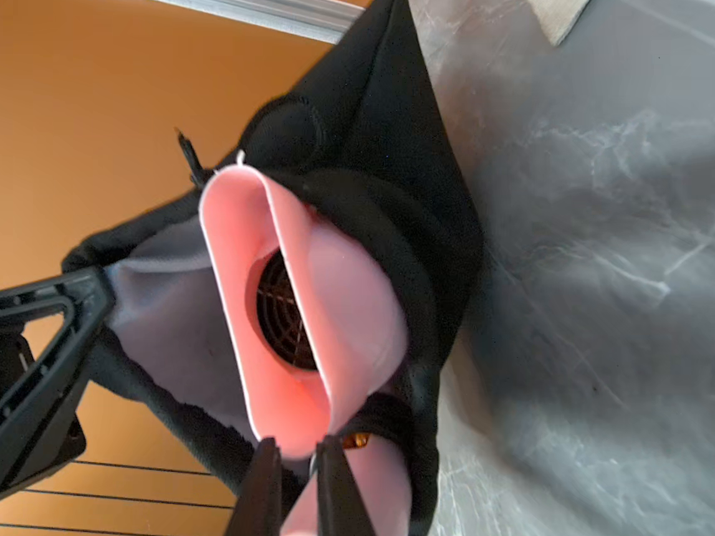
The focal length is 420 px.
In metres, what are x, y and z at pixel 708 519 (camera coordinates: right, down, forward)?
(0.085, 0.057, 0.125)

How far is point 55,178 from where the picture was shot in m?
0.503

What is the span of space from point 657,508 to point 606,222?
81 mm

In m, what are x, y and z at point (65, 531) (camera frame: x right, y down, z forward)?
(-0.361, 0.302, 0.504)

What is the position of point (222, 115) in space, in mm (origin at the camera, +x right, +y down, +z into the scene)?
(-199, -208, 572)

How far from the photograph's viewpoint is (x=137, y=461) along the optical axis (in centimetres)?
53.2

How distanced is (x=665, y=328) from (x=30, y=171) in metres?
0.647

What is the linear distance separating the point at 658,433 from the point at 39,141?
2.157 feet

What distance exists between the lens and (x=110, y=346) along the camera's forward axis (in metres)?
0.137

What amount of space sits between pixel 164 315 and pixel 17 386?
1.94 inches

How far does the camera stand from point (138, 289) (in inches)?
5.60

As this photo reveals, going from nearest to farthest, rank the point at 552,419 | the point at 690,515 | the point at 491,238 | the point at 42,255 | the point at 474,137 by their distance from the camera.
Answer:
the point at 690,515 → the point at 552,419 → the point at 491,238 → the point at 474,137 → the point at 42,255

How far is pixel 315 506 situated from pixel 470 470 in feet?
0.473

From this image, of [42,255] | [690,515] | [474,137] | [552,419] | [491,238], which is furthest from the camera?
[42,255]

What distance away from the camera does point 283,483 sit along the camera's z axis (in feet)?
0.394

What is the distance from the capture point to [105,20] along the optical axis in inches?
20.69

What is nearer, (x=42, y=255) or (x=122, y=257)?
(x=122, y=257)

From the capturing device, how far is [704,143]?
0.431ft

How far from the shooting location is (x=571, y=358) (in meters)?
0.170

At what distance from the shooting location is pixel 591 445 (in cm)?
15.8

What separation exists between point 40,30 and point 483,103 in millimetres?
612

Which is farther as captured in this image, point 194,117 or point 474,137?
point 194,117
